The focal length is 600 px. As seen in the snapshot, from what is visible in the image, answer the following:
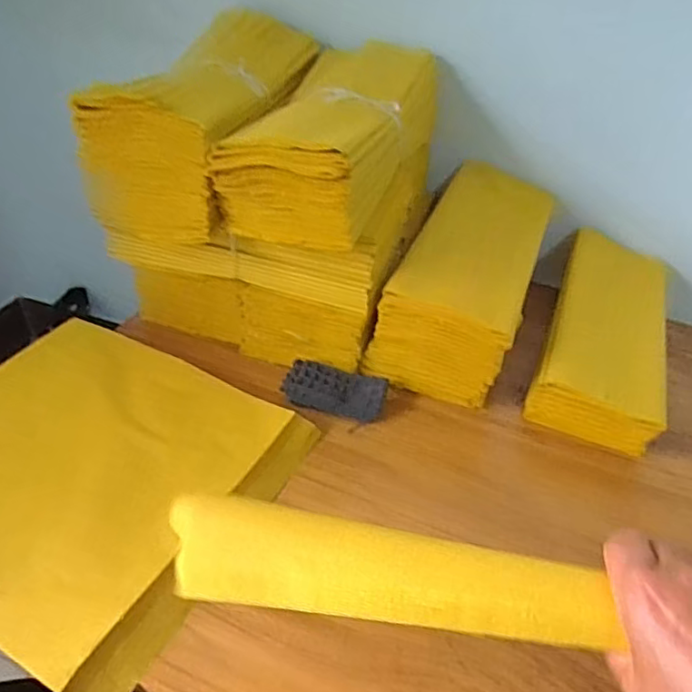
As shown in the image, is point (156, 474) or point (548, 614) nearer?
point (548, 614)

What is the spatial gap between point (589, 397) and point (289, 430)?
0.29 metres

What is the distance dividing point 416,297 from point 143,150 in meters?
0.29

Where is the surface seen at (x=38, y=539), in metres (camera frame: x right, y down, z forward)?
(-0.252, 0.159, 0.493)

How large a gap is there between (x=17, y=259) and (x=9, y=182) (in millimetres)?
159

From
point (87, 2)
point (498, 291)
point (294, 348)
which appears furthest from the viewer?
point (87, 2)

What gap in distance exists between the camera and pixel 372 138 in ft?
1.85

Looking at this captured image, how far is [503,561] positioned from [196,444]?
332 millimetres

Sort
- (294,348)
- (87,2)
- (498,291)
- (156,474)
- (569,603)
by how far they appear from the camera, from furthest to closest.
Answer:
(87,2) → (294,348) → (498,291) → (156,474) → (569,603)

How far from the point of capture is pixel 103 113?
559mm

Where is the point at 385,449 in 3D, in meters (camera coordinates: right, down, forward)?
(0.040, 0.106, 0.613)

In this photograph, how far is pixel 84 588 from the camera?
1.516 ft

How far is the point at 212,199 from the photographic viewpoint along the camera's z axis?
587 mm

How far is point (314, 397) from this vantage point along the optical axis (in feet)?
2.09

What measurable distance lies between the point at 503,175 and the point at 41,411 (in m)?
0.59

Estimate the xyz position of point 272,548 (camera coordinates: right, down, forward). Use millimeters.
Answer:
(-43, 120, 356)

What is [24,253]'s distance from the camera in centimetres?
129.8

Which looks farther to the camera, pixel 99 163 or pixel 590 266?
pixel 590 266

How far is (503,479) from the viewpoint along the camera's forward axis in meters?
0.59

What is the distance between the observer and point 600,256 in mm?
738

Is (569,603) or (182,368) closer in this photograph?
(569,603)

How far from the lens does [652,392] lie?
60.3cm

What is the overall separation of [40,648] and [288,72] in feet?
2.09
